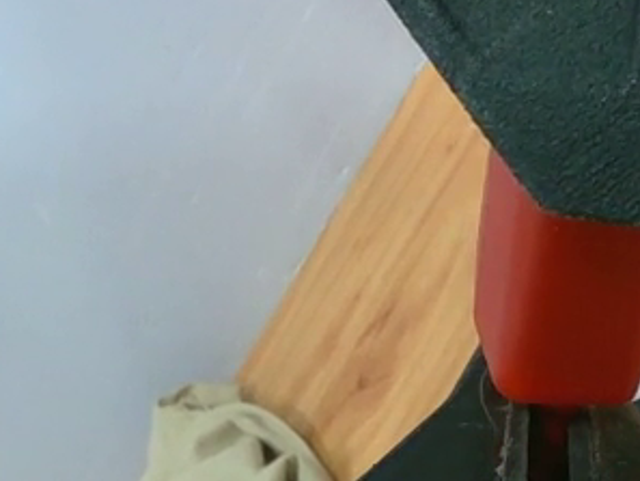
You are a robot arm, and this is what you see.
(1) Camera-wise, the spot at pixel (589, 339) or the spot at pixel (330, 417), which is closer?
Solution: It's the spot at pixel (589, 339).
(2) Tell me the distance from the viewpoint to the spot at pixel (434, 216). [centimeters]
Solution: It's roughly 52.8 cm from the lens.
(3) Which is farther out, the spot at pixel (78, 419) or the spot at pixel (524, 98)?
Solution: The spot at pixel (78, 419) is farther.
(4) Looking at this photo, what's the depth of the spot at pixel (89, 102), in centimeters?
Solution: I'd estimate 58.9 cm.
(5) What is the depth value of the spot at pixel (162, 89), in centimeters?
Solution: Maybe 59.7 cm.
(6) Compute the norm of the vector from the spot at pixel (524, 98) to the spot at pixel (78, 419). [centimeters]
Solution: It's about 61.2 cm.
